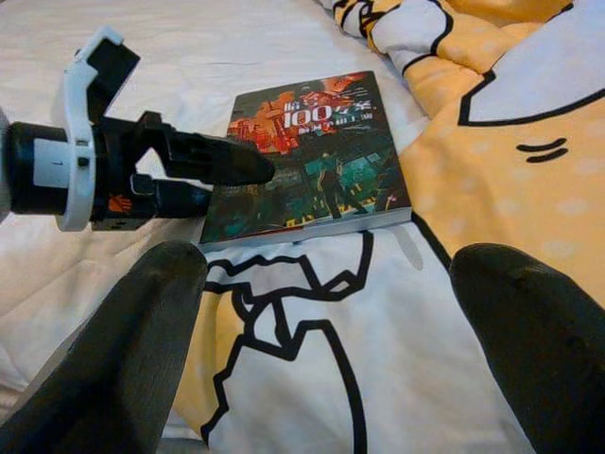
The surface at (166, 372) is less than 20 cm from camera, true? Reply YES or NO.
YES

Is the surface at (302, 171) at a shallower depth than the surface at (527, 167)? Reply YES or NO.
NO

quick q: the surface at (133, 183) under 10 cm from the cam? Reply YES or NO.
NO

farther from camera: the surface at (544, 358) or the surface at (373, 319)?
My answer is the surface at (373, 319).

What's the range from the camera to the surface at (54, 146), in centimetres?
Roughly 18.7 cm.

